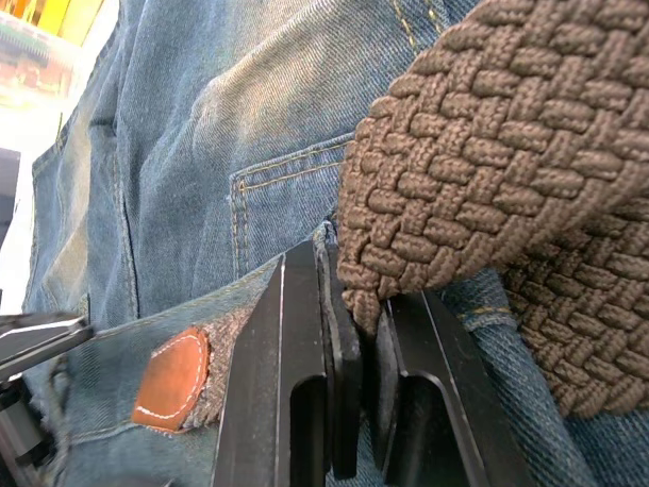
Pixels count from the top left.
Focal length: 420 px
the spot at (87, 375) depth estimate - 0.175 meters.
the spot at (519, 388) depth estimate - 0.073 meters.
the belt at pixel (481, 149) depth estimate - 0.060 meters.
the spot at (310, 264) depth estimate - 0.077 meters.
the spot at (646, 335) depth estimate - 0.068 meters.
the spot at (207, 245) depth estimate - 0.155 meters.
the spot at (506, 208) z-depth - 0.061 meters.
